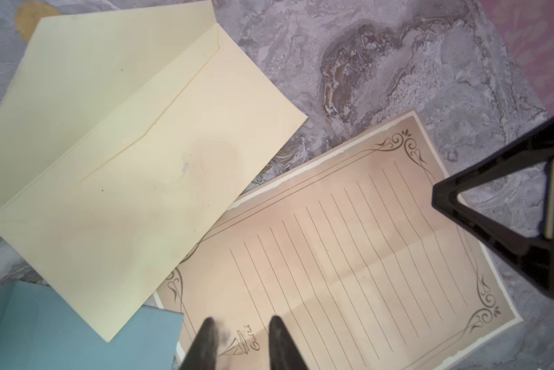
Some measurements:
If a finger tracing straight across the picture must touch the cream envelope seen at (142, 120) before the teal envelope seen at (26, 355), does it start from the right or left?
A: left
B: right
B
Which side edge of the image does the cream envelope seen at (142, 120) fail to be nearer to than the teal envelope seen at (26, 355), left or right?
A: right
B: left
B
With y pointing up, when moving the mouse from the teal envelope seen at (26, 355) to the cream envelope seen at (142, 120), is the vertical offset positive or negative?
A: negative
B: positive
B
